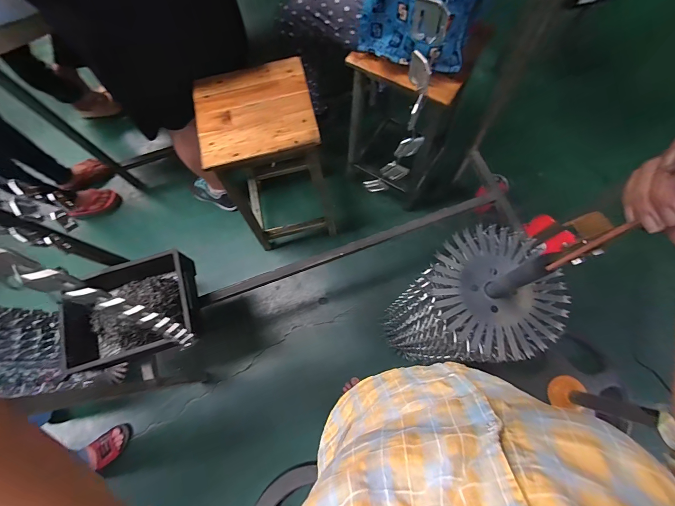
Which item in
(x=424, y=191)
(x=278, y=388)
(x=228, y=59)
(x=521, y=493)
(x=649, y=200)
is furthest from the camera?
(x=424, y=191)

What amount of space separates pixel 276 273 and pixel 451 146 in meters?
0.84

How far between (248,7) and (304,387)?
2096 millimetres

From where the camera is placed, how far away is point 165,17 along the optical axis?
2.963ft

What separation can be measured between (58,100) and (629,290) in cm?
248.3

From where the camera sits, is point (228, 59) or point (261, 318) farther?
point (261, 318)

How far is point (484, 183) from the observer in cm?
106.6

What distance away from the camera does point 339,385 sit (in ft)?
3.92

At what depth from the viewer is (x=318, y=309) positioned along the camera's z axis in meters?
1.30

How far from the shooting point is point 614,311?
129.3cm

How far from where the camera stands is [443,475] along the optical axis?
22.1cm

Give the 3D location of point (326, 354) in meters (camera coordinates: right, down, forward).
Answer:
(-0.041, 0.388, 1.240)

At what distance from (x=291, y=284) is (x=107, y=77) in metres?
0.87

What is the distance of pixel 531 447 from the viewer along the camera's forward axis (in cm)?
22.4

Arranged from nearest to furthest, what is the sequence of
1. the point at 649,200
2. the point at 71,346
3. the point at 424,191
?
the point at 649,200 < the point at 71,346 < the point at 424,191

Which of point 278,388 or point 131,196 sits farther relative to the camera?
point 131,196

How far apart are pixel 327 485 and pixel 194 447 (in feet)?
3.76

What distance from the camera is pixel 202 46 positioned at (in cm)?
99.1

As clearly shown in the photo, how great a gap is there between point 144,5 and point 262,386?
4.050ft

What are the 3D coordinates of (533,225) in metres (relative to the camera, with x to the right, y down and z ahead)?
(0.684, -0.095, 1.131)

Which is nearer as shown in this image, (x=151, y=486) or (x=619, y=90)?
(x=151, y=486)

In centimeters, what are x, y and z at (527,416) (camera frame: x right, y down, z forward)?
(14.9, 12.9, 25.5)

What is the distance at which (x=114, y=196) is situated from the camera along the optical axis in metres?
1.47
